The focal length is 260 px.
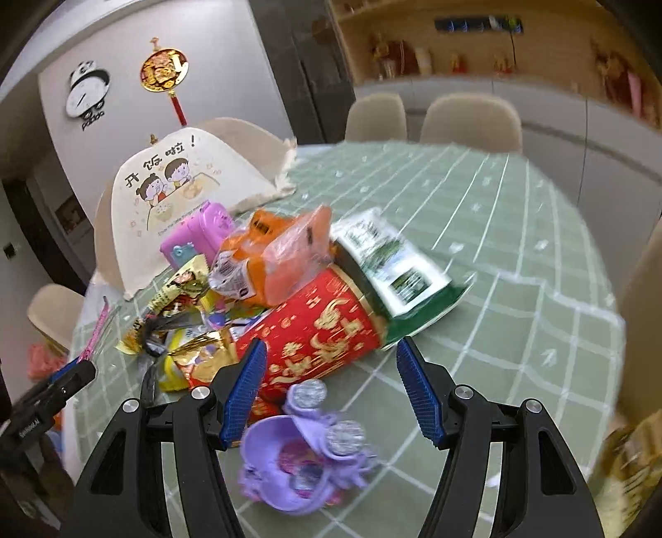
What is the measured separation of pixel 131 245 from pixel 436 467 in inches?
21.54

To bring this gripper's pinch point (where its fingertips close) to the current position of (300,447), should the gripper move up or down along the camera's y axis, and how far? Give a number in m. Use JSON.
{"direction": "down", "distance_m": 0.076}

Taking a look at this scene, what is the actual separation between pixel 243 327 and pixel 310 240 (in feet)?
0.300

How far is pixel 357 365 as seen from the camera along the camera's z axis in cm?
18.6

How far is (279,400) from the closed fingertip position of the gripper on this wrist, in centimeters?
6.1

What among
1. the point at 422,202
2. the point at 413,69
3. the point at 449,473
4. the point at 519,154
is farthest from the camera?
the point at 413,69

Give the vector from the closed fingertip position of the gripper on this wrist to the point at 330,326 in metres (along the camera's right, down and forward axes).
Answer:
(-0.002, -0.009, 0.017)

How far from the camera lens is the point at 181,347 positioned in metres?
0.179

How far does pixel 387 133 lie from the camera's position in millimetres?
1002

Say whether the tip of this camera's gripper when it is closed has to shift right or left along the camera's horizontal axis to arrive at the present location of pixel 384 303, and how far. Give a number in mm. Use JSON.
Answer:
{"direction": "right", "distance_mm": 39}

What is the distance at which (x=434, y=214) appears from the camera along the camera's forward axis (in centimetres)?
30.9

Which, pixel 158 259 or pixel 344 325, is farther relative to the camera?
pixel 158 259

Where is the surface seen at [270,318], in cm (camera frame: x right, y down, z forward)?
(-3.9, 2.6, 15.9)

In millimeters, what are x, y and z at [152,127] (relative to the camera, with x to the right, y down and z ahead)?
(-1286, -1091, 1264)

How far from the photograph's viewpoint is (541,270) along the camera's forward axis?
19.5 centimetres

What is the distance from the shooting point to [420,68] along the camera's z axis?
3.295 ft

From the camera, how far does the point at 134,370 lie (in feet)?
0.764

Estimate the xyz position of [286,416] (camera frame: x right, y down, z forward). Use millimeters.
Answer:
(-26, 81, 134)

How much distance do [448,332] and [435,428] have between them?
13.4 cm

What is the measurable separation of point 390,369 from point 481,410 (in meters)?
0.117

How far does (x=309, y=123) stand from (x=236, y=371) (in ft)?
6.690

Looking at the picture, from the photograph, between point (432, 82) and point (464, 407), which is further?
point (432, 82)

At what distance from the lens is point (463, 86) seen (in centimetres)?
76.5

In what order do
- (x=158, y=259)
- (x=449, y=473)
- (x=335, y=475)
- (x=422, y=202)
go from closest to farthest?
1. (x=449, y=473)
2. (x=335, y=475)
3. (x=422, y=202)
4. (x=158, y=259)

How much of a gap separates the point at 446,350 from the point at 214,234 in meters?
0.283

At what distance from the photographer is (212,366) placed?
16.7cm

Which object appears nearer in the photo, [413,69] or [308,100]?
[413,69]
